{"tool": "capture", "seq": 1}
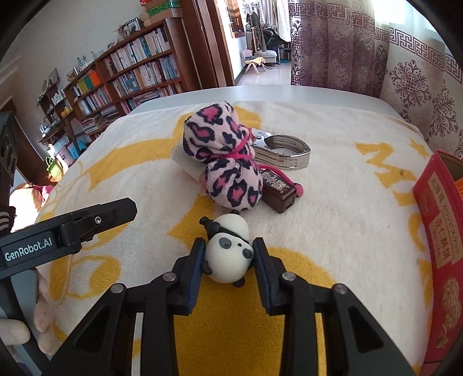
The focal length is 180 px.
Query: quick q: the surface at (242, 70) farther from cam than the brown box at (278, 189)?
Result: yes
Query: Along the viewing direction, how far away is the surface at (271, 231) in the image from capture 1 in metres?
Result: approx. 0.134 m
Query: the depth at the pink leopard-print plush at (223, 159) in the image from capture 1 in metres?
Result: approx. 0.129 m
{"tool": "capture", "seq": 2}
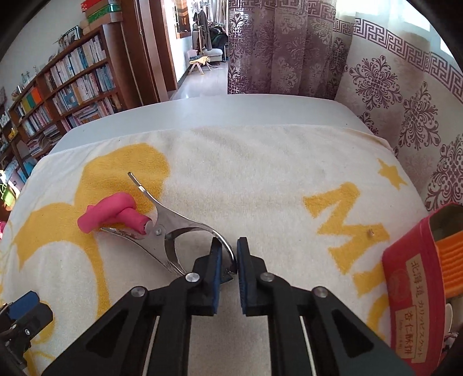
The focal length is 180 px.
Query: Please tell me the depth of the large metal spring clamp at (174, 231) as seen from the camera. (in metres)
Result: approx. 0.119 m
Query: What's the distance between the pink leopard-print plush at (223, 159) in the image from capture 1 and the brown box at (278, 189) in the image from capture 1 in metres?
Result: approx. 0.049 m
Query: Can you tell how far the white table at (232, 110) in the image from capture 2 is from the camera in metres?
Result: approx. 0.276 m
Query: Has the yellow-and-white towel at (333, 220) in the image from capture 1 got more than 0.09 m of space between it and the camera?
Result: yes
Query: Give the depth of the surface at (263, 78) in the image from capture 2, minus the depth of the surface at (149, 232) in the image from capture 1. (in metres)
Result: 0.194 m
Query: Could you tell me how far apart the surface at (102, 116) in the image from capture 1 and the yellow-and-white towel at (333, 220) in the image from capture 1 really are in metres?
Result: approx. 2.172 m
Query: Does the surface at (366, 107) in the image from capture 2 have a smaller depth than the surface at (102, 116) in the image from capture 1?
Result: yes
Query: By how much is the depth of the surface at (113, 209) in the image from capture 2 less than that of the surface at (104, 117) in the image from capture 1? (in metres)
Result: 1.324 m
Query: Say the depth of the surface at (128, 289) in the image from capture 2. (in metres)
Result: approx. 0.110 m
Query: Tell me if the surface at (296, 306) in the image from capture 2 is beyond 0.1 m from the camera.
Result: no
